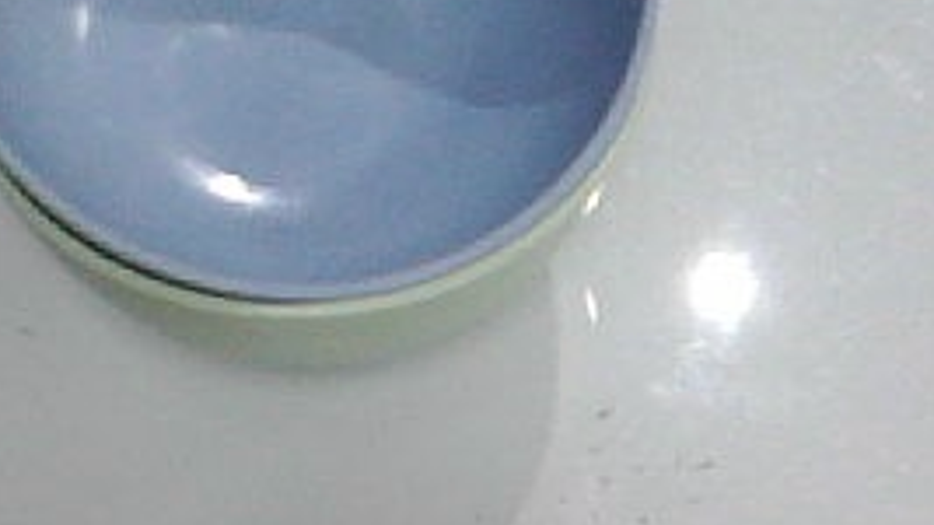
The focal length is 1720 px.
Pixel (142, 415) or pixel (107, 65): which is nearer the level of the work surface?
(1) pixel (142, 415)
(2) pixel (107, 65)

1

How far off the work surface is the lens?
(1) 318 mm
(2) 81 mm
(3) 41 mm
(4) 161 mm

1

